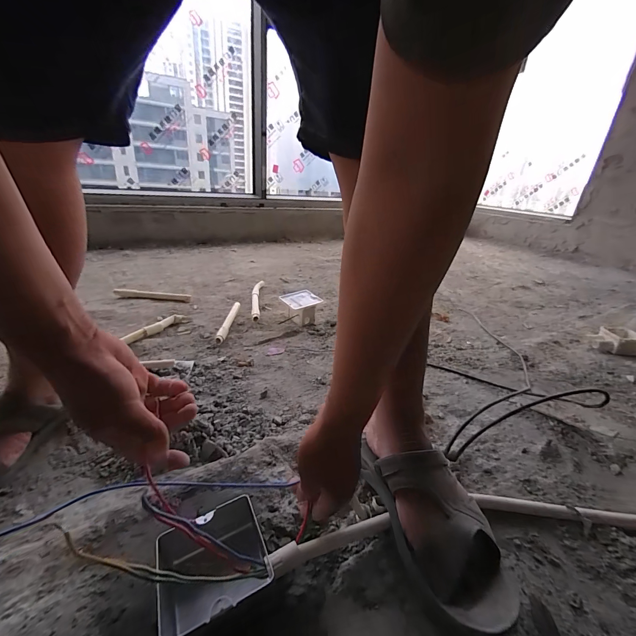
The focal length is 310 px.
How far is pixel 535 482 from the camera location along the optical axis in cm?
46.2

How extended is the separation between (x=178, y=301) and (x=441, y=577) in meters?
0.99

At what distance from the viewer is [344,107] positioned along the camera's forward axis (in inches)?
12.57

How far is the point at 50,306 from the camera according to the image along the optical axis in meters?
0.25

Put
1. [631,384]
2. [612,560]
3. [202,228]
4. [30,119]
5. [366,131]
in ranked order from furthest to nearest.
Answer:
1. [202,228]
2. [631,384]
3. [612,560]
4. [30,119]
5. [366,131]

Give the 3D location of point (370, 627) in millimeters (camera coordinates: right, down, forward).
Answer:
(51, 299, 303)

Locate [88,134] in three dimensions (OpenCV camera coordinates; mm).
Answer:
(-270, -215, 369)

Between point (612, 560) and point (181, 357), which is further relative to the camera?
point (181, 357)

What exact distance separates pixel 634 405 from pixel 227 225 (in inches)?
77.36

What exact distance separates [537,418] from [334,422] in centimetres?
49.4

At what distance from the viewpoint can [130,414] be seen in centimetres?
28.1

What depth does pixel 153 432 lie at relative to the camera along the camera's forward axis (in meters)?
0.29

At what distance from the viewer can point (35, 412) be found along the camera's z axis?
49.4cm

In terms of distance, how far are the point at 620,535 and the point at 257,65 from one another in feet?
7.81

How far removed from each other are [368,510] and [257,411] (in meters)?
0.27

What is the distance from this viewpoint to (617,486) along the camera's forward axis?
18.11 inches

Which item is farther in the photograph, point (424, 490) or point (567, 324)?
point (567, 324)

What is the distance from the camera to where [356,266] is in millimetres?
250

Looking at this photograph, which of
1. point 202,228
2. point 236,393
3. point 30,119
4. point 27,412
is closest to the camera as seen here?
point 30,119

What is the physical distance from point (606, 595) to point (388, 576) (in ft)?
0.77

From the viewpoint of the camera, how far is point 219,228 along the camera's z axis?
6.418ft

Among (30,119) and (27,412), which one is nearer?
(30,119)

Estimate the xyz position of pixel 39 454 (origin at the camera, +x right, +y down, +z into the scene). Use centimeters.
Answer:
(-42.3, 20.8, 47.6)
